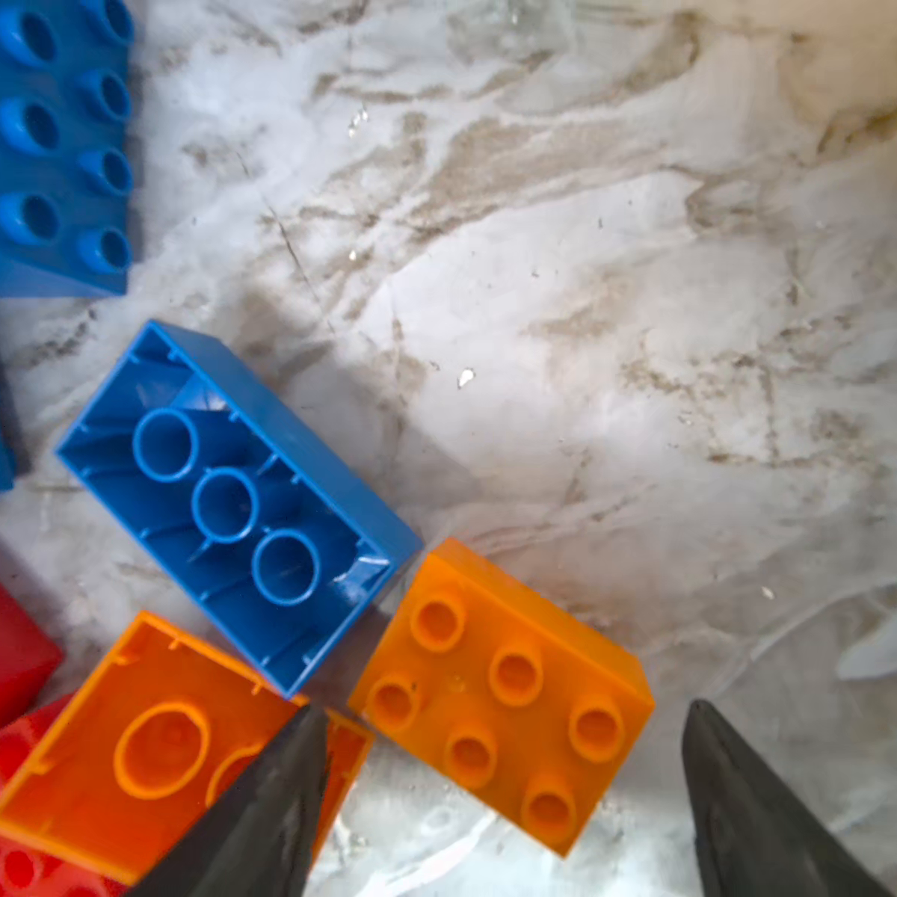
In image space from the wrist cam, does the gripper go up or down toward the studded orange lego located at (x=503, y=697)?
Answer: up
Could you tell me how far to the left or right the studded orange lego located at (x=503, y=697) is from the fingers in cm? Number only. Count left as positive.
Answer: 0.1
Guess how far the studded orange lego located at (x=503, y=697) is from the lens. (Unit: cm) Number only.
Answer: 8.7
